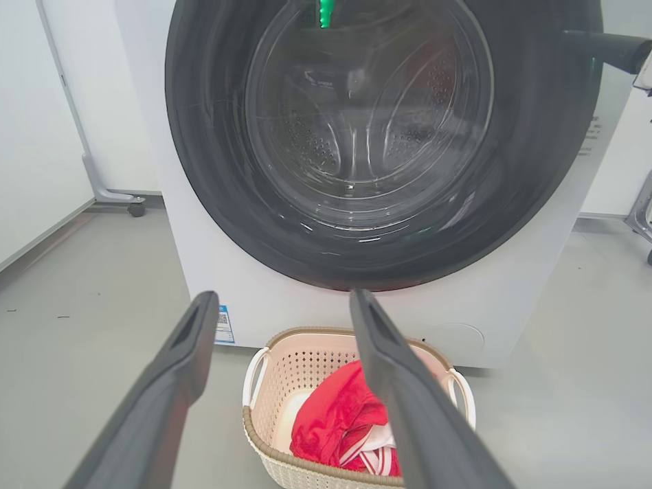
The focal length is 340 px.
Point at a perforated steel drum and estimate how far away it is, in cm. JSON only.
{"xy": [312, 145], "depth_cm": 48.4}
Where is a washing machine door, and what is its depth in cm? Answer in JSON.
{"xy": [209, 171], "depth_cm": 45.2}
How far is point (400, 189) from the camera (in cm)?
46.9
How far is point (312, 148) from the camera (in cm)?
48.7
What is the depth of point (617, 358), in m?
0.62
